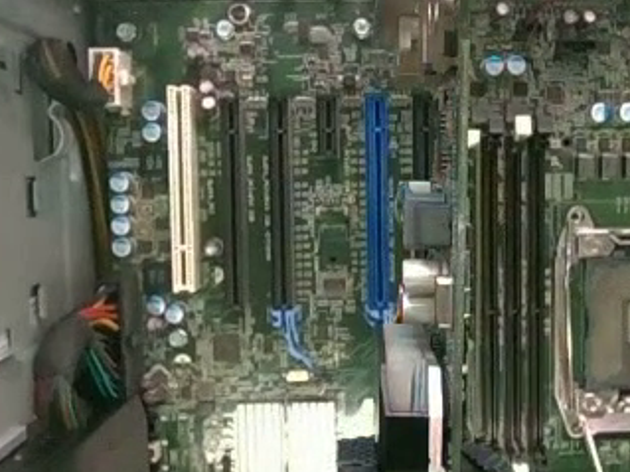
What's the range from the camera to the motherboard at x=324, y=253?
[A] 33.9cm
[B] 63.4cm
A
What's the range from the camera to point x=315, y=374?
[A] 23.4cm
[B] 34.2cm
B
What's the range from the camera to point x=74, y=42?
[A] 14.9cm
[B] 3.2cm
[C] 32.3cm
[D] 6.9cm
C
What's the range from the camera to point x=595, y=190?
[A] 53.2cm
[B] 33.1cm
[C] 85.7cm
B
What's the range from the camera to point x=202, y=392?
[A] 34.4cm
[B] 16.3cm
A
